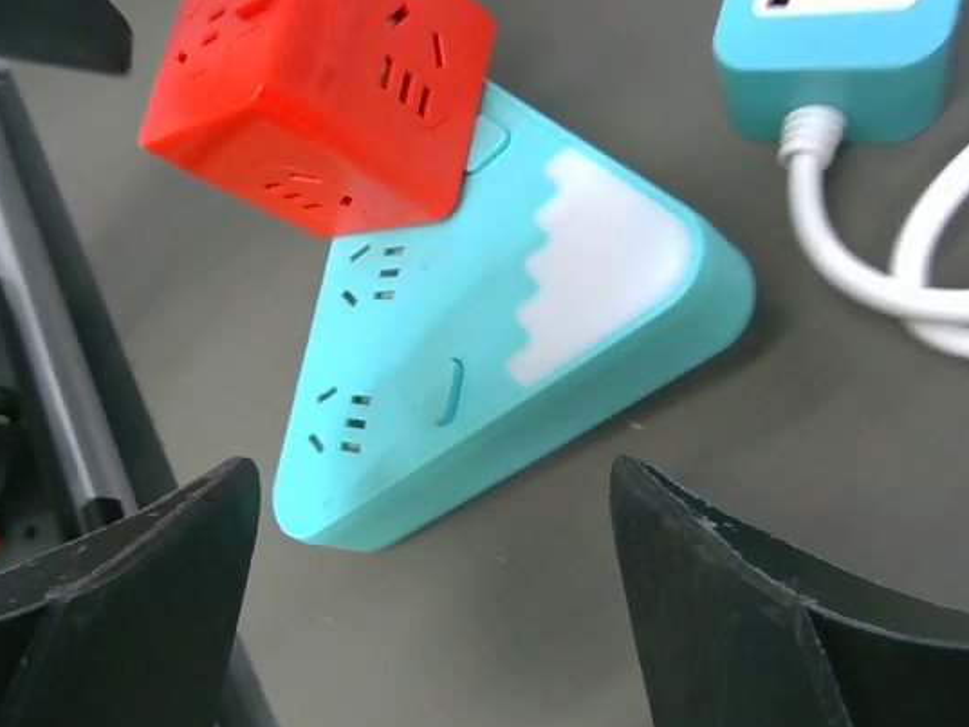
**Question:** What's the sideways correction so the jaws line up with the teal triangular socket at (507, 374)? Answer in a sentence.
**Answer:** The off-center distance of the teal triangular socket at (507, 374) from the gripper centerline is 0.016m right.

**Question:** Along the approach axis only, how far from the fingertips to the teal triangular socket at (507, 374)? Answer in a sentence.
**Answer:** The approach depth from the fingertips to the teal triangular socket at (507, 374) is about 0.021m.

